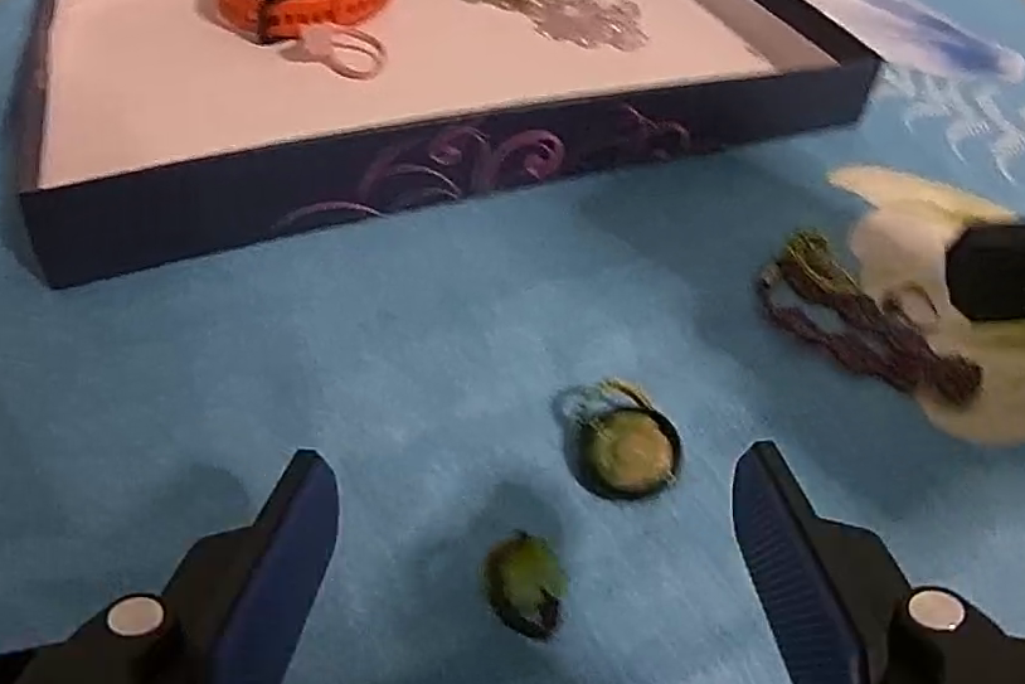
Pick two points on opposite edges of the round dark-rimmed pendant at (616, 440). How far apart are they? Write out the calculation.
True size: about 2.3 cm
Edges: (577, 440), (680, 440)
Size in pixels = 680 - 577 = 103 px
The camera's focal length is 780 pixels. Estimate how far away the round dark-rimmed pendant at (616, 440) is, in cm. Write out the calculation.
Depth = focal length * true size / size in pixels = 780 * 2.3 / 103 = 17.4 cm
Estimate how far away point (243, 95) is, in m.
0.247
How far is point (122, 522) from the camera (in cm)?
13.5
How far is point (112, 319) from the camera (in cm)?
17.2
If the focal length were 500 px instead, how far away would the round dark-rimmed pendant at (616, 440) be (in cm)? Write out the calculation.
Depth = focal length * true size / size in pixels = 500 * 2.3 / 103 = 11.2 cm
